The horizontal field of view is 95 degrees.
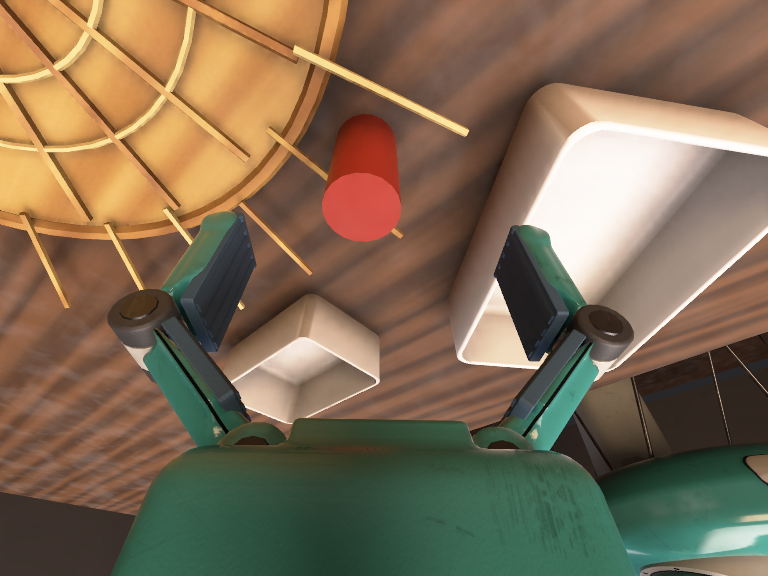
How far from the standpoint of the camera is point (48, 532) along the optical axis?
5.236ft

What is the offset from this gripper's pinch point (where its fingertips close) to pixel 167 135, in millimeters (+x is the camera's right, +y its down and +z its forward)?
(-115, -66, 55)

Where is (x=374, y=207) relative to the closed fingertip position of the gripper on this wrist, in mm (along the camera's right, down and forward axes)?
(-2, -19, 23)

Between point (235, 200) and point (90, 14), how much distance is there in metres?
0.10

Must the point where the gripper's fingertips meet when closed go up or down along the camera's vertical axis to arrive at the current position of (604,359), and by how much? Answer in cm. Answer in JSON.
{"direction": "down", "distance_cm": 3.6}

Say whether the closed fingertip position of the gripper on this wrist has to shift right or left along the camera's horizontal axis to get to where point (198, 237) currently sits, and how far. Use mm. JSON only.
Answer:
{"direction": "left", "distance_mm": 58}

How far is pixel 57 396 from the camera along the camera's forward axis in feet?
1.37

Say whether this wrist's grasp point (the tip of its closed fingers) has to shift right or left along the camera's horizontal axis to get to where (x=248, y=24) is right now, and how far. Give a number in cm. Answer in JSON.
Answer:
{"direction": "left", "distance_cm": 5.8}

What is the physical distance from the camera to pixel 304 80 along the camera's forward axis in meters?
0.17

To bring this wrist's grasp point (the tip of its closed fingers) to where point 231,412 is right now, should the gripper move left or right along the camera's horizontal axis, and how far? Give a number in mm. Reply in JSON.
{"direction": "left", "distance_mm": 32}

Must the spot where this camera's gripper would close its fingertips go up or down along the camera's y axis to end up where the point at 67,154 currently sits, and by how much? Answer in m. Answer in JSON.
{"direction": "up", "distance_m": 0.058}

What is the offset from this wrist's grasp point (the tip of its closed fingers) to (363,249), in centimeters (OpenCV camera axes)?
(-1.3, -1.2, 12.9)

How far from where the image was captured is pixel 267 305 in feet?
1.01

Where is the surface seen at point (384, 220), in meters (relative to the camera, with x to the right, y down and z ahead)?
(0.000, -0.031, 0.163)

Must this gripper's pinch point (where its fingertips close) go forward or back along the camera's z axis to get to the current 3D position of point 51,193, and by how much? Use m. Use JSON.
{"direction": "forward", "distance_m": 0.078}

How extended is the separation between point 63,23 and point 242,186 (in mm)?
97

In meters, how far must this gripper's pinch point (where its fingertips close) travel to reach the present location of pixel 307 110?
0.09

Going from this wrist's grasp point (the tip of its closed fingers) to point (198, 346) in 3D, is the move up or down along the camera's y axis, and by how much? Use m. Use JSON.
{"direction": "down", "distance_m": 0.031}

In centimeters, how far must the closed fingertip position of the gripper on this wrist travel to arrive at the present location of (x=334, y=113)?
10.4

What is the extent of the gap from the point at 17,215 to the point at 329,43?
9.00 inches
